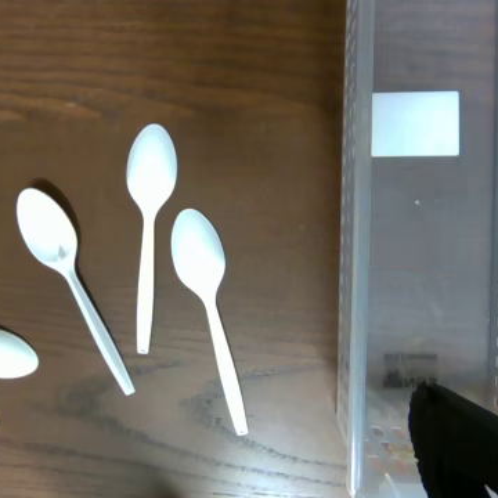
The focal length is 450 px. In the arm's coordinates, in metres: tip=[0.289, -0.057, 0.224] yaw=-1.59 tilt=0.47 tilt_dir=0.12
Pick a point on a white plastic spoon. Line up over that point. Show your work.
White plastic spoon: at (152, 165)
Going straight down, the gripper lands at: (215, 299)
Error right in the picture ≈ -0.046 m
Error up in the picture ≈ 0.097 m
Picture right, in the arm's axes = (cos(yaw), sin(yaw)) = (cos(-1.59), sin(-1.59)) = (-0.019, -1.000)
Picture up, in the arm's axes = (-sin(yaw), cos(yaw)) = (1.000, -0.019)
Move = error right × picture right + error up × picture up = -0.046 × (-0.019, -1.000) + 0.097 × (1.000, -0.019) = (0.098, 0.044) m
New position = tip + move = (0.289, -0.057) + (0.098, 0.044) = (0.387, -0.013) m
Length of the move = √(0.098² + 0.044²) = 0.107 m
Already lined up (within 0.02 m)? 0.107 ≥ 0.02, so no
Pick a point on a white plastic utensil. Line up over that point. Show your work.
White plastic utensil: at (44, 223)
Going straight down, the gripper lands at: (215, 299)
Error right in the picture ≈ -0.124 m
Error up in the picture ≈ 0.055 m
Picture right, in the arm's axes = (cos(yaw), sin(yaw)) = (cos(-1.59), sin(-1.59)) = (-0.019, -1.000)
Picture up, in the arm's axes = (-sin(yaw), cos(yaw)) = (1.000, -0.019)
Move = error right × picture right + error up × picture up = -0.124 × (-0.019, -1.000) + 0.055 × (1.000, -0.019) = (0.057, 0.123) m
New position = tip + move = (0.289, -0.057) + (0.057, 0.123) = (0.346, 0.066) m
Length of the move = √(0.057² + 0.123²) = 0.136 m
Already lined up (within 0.02 m)? 0.136 ≥ 0.02, so no
